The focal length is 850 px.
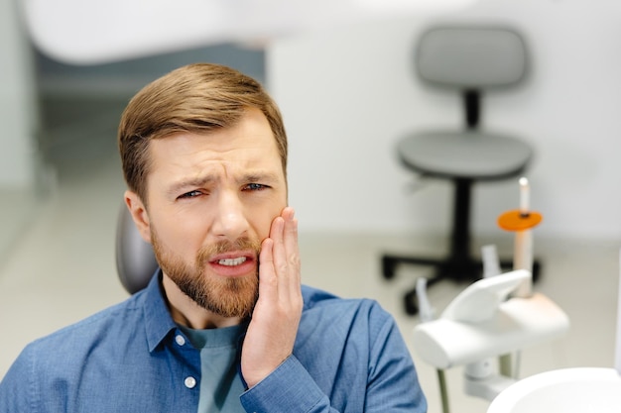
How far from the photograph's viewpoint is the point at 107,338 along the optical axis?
3.71ft

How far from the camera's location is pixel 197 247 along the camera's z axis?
39.7 inches

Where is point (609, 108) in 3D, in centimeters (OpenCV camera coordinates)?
(115, -38, 329)

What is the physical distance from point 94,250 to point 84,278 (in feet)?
0.94

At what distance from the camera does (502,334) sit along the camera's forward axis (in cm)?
116

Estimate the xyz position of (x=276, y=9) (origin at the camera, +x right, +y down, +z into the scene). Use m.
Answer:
(-0.02, -0.12, 0.50)

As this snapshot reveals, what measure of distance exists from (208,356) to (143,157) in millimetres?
272

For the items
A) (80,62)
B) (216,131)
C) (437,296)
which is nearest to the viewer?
(80,62)

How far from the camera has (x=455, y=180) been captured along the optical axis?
2908 mm

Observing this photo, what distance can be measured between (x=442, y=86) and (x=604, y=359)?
3.84 ft

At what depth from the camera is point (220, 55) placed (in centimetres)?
576

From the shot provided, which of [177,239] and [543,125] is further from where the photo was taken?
[543,125]

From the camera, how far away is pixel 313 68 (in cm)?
337

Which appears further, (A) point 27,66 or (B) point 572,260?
(A) point 27,66

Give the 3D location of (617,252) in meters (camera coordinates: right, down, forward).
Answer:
(1.24, 0.18, 3.43)

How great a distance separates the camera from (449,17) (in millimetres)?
3189

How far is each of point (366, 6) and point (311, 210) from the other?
307 cm

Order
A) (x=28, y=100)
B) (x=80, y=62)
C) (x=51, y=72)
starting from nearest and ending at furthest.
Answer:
(x=80, y=62) → (x=28, y=100) → (x=51, y=72)

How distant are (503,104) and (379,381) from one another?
7.82 feet

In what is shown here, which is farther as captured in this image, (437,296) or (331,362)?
(437,296)

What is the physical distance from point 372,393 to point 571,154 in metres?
2.48

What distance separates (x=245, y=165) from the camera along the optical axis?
1.01 metres

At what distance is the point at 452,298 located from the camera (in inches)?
118
